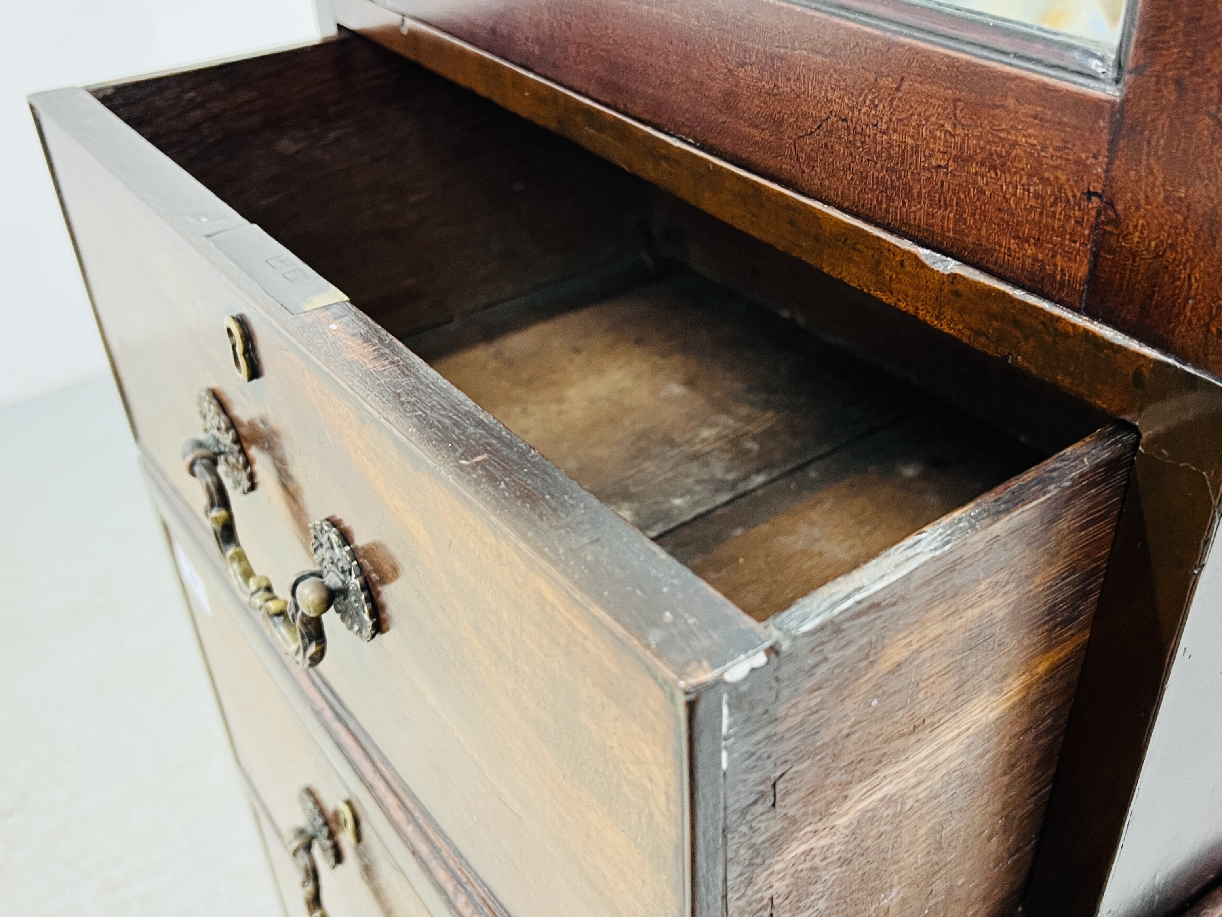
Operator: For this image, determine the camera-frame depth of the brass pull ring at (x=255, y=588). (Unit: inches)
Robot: 22.6 inches.
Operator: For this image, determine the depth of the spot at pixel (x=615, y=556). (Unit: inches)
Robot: 15.9 inches.
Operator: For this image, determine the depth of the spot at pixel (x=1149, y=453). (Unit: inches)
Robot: 17.4 inches.
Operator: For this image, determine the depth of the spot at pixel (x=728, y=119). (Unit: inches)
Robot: 20.6 inches.
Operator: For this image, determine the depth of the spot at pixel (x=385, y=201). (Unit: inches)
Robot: 30.7 inches.
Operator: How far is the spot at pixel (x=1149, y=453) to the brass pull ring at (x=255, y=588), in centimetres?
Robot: 31.9 centimetres.
